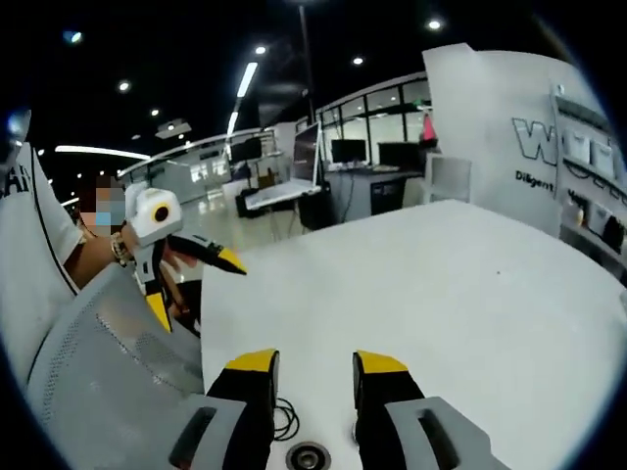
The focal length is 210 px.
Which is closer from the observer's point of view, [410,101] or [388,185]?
[388,185]

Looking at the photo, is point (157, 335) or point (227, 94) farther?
point (227, 94)

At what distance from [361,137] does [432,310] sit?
4370mm

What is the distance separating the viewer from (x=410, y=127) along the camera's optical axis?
2776mm

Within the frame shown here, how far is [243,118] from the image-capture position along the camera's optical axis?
4264mm

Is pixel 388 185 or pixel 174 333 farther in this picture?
pixel 388 185

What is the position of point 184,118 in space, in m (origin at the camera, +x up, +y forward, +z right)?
(2.902, 3.180, -2.880)

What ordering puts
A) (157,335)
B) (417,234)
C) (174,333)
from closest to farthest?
(157,335)
(174,333)
(417,234)

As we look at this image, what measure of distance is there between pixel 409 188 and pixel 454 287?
201.1cm

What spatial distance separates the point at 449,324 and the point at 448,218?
54.8 cm

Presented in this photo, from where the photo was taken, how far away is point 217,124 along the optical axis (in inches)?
165.73

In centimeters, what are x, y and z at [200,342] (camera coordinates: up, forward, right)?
(-15.7, 29.2, -19.8)

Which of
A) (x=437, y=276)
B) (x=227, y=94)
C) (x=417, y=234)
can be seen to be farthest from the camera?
(x=227, y=94)

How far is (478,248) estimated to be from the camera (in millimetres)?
437

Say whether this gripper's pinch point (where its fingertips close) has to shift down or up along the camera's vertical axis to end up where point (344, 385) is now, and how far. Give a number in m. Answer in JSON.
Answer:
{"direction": "down", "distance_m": 0.096}

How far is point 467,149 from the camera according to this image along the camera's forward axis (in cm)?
159.8

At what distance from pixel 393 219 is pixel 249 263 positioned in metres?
0.492

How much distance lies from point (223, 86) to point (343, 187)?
303.9cm

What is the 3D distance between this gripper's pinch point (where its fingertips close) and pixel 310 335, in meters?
0.170

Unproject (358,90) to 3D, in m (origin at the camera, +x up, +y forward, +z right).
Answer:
(3.241, 3.199, 0.853)

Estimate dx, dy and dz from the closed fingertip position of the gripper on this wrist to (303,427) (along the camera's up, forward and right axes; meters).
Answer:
(-0.124, 0.033, -0.017)

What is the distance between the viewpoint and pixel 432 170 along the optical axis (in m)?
1.495

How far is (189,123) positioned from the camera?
11.571 ft

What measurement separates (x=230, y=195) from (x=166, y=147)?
117.74 inches

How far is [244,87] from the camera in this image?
2437mm

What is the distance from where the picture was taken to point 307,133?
0.720m

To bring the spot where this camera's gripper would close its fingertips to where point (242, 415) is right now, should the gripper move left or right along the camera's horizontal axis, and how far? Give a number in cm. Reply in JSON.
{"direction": "left", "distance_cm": 2.9}
